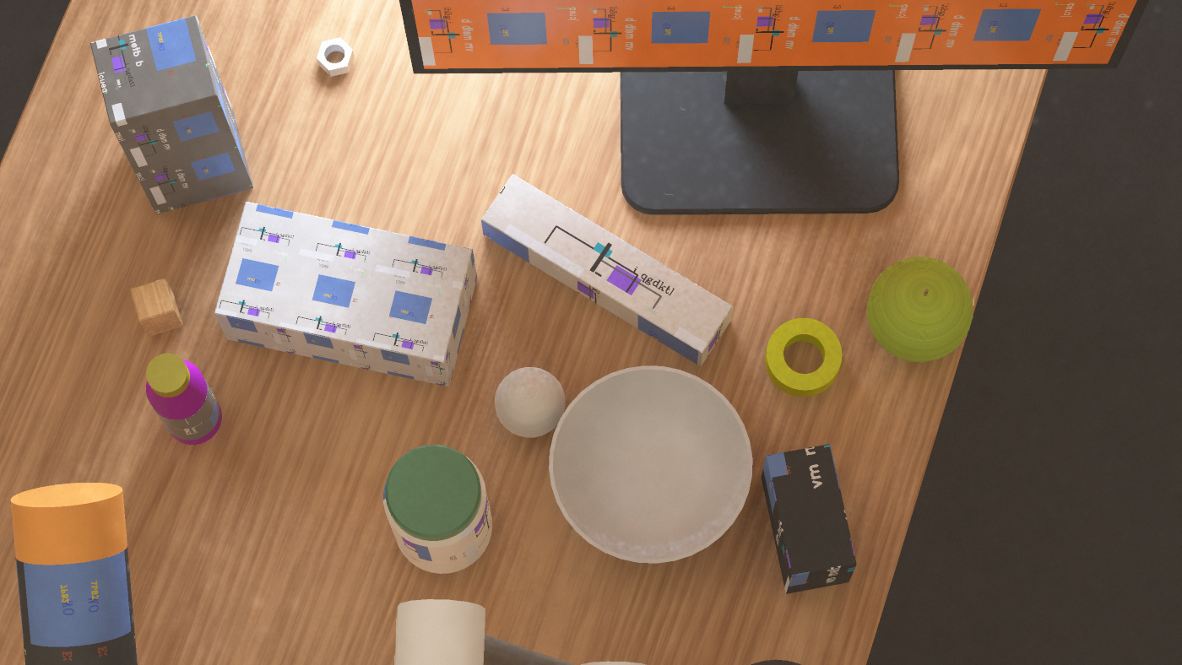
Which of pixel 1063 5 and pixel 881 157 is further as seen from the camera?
pixel 881 157

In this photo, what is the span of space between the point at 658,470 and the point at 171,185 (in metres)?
0.436

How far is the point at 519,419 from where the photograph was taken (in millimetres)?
1920

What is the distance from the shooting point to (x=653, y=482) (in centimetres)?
194.7

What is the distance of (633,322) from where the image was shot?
197.9 cm

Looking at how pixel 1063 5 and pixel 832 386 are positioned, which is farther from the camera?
pixel 832 386

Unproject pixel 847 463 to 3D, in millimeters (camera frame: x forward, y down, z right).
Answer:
(1954, 101, 197)

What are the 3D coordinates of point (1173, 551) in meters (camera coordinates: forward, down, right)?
(2.785, 0.240, 0.637)

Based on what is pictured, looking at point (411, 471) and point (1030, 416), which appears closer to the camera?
point (411, 471)

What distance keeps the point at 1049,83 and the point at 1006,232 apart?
192 millimetres

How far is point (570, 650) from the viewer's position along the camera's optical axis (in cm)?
191.4

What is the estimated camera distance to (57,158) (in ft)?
6.674

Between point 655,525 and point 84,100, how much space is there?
0.576 m

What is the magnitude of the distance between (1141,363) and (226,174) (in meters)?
1.258

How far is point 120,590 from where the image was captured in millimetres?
1750

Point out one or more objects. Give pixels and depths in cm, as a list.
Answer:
- ball [529,402]: 191.6 cm
- bottle [182,399]: 186.9 cm

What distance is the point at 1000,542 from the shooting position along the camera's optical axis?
9.153 ft

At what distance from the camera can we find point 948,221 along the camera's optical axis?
79.16 inches
